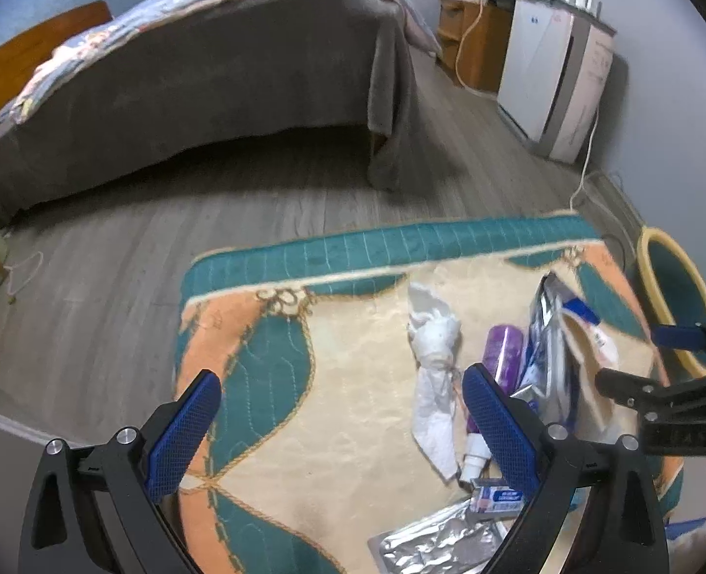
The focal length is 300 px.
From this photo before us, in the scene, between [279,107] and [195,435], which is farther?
[279,107]

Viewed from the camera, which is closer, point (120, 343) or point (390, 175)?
point (120, 343)

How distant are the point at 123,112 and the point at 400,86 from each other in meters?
0.702

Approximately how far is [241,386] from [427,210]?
22.74 inches

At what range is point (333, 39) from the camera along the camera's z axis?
450 mm

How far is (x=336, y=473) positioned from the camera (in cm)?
18.5

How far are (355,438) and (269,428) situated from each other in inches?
2.53

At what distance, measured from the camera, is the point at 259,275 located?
0.266 m

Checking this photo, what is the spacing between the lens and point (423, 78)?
4.148 feet

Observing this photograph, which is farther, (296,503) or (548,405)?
(296,503)

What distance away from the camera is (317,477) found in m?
0.183

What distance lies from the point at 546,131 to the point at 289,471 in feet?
3.728

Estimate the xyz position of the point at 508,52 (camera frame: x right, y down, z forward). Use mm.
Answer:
(631, -931, 803)

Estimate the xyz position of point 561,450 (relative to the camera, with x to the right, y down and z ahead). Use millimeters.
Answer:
(54, 42, 55)

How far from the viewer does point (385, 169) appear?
2.225 ft

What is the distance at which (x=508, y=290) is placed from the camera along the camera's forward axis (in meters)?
0.267

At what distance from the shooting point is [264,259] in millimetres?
275
